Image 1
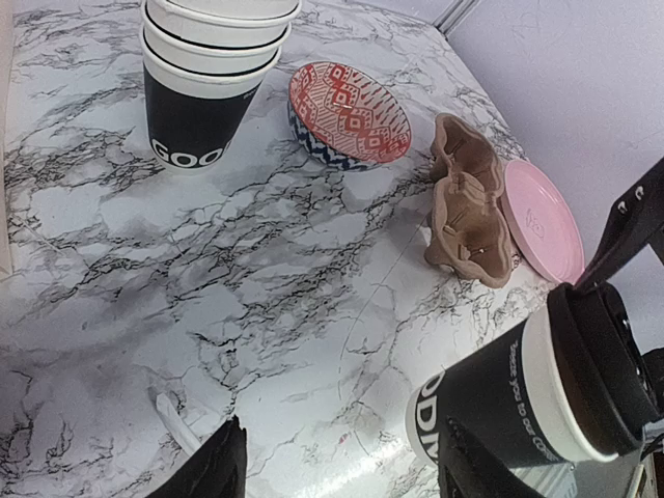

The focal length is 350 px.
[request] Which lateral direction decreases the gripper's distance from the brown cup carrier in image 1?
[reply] right
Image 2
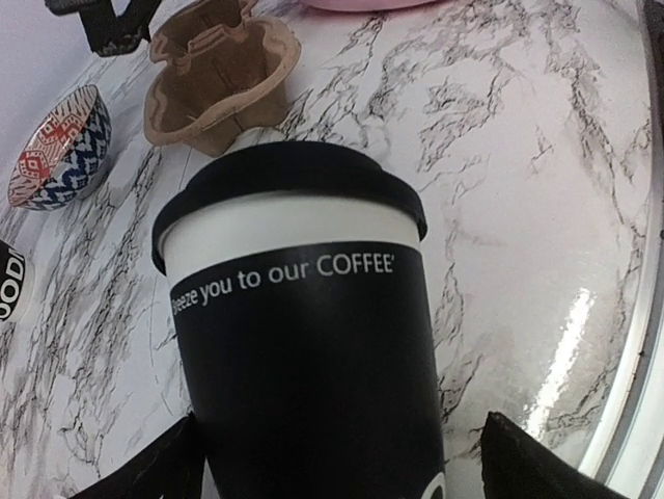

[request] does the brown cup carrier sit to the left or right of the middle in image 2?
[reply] left
